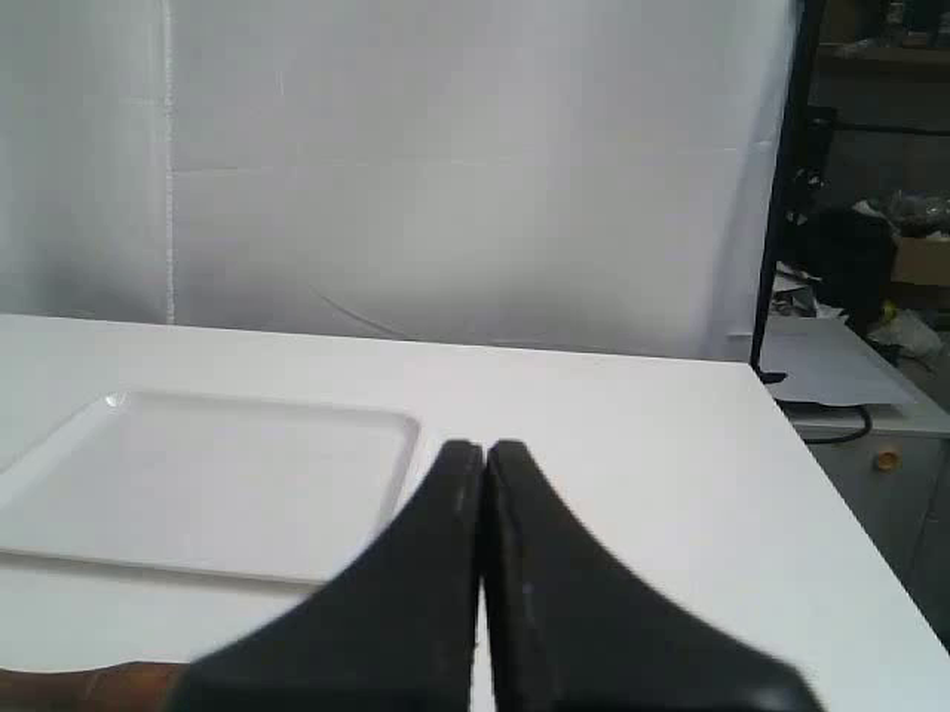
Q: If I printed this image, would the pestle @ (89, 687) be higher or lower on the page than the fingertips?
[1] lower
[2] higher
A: 1
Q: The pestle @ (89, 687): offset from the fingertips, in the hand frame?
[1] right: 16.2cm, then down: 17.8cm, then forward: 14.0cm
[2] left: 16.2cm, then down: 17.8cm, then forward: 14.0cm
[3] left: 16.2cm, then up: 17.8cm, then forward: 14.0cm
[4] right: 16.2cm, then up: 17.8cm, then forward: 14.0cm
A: 2
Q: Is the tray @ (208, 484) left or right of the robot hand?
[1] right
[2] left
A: 2
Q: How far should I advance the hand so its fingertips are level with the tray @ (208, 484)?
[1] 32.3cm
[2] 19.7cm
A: 1
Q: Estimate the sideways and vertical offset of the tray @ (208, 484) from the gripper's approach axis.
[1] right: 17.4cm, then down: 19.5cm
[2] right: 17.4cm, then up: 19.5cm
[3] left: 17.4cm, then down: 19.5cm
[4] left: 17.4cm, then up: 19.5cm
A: 3
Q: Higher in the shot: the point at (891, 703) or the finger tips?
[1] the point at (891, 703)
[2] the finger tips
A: 2
